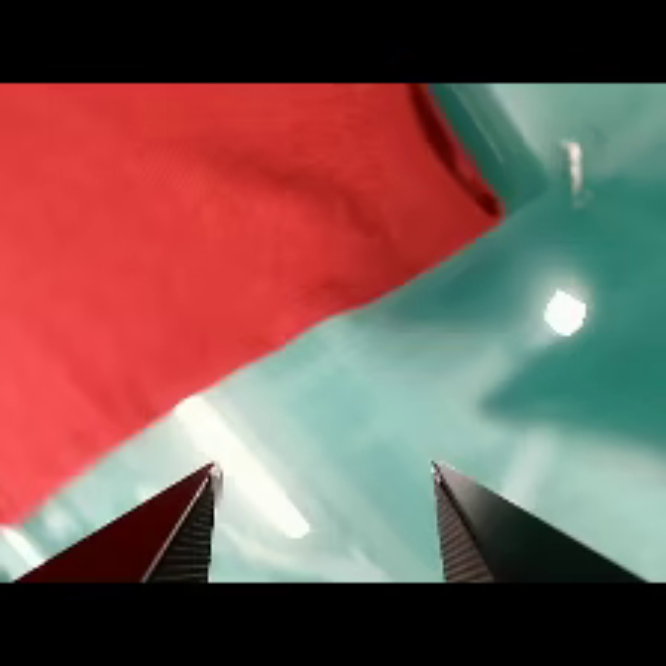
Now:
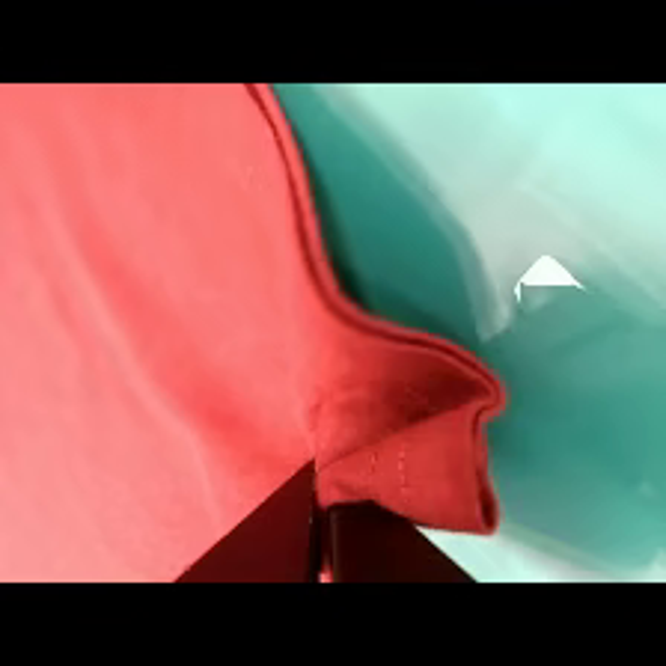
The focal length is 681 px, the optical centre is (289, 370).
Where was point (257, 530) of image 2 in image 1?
on the gripper
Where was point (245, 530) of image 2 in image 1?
on the gripper
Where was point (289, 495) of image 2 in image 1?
on the gripper
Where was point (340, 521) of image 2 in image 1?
on the gripper
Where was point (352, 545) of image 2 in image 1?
on the gripper
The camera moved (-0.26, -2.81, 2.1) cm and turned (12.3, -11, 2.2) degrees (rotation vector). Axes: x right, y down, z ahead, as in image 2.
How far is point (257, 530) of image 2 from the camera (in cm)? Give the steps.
Same point in image 1: it moves with the camera, so can't triangulate
Estimated depth ≈ 12.5 cm
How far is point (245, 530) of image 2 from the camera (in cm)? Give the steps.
Same point in image 1: it moves with the camera, so can't triangulate
Estimated depth ≈ 12.6 cm
